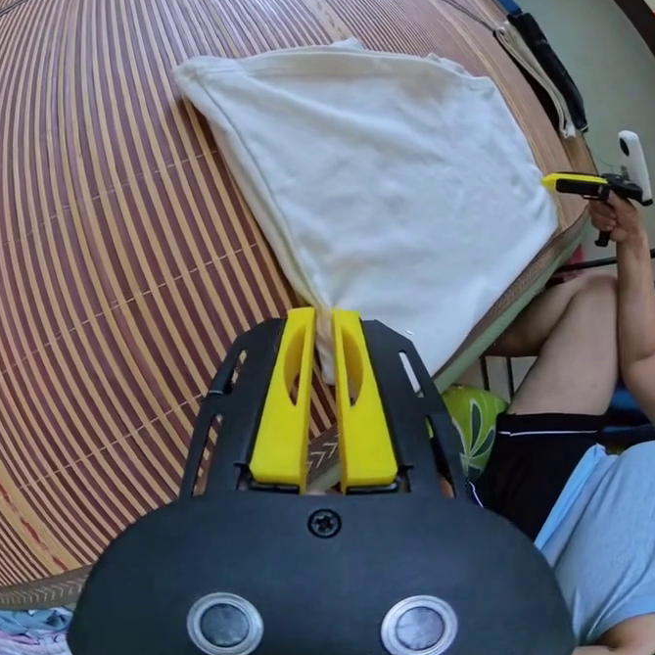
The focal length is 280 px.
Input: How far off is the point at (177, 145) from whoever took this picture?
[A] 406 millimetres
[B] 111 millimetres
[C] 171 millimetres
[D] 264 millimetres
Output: C
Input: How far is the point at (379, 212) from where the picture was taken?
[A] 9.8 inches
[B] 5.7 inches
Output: A
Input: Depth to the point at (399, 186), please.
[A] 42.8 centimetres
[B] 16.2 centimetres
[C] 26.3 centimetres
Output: C
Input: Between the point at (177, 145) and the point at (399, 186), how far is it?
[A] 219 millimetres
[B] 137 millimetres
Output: A
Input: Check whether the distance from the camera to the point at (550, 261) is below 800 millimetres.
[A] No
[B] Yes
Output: B
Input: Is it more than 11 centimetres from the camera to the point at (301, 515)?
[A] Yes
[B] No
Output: B
